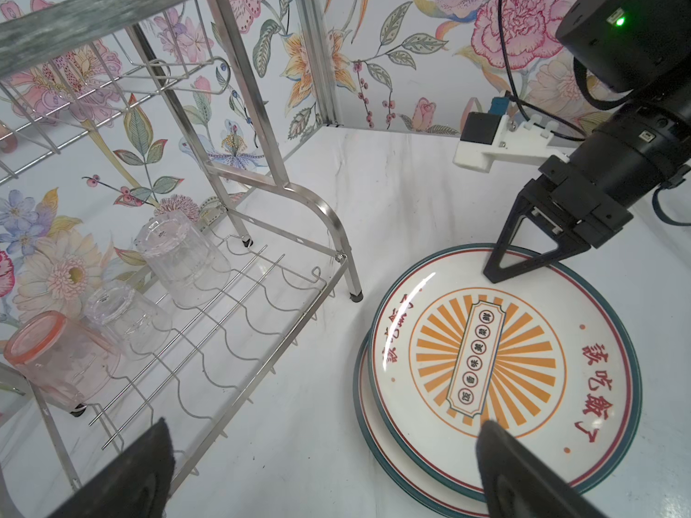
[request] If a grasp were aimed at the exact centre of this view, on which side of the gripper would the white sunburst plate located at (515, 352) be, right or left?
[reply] Right
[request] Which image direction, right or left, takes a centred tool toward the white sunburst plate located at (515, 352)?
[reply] Right
